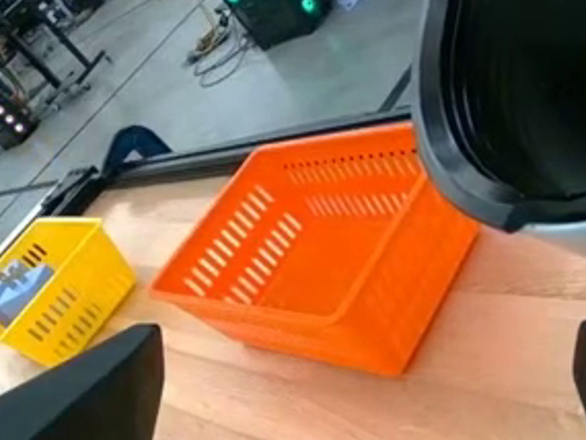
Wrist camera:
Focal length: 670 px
The distance from the camera to the spot at pixel (128, 31) comes out to 471.1 centimetres.
The spot at pixel (473, 60) is at a depth of 12.1 centimetres.
Looking through the camera, the spot at pixel (490, 110) is about 11.7 centimetres away.
Of the spot at pixel (216, 116) and the spot at pixel (33, 239), the one nearer the lens is the spot at pixel (33, 239).
Relative to the camera, the spot at pixel (525, 344) sits at a depth of 25.2 centimetres.
The distance separating the spot at pixel (521, 336) and the spot at pixel (473, 60) is roughly 16.4 centimetres.
